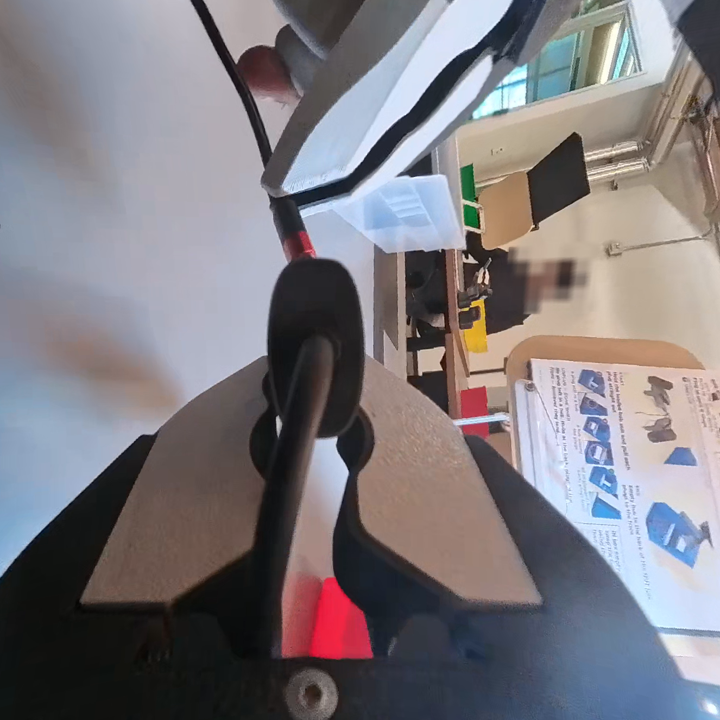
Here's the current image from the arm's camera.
The distance between the camera and the spot at (574, 212) comes out to 5.13 metres.
From the look of it, the spot at (153, 477) is 0.08 metres from the camera.
Relative to the camera, the spot at (663, 27) sits at a depth of 4.80 metres.
Depth comparison of the spot at (679, 298) and the spot at (536, 527): the farther is the spot at (679, 298).
As for the spot at (538, 379) and the spot at (687, 232), the farther away is the spot at (687, 232).
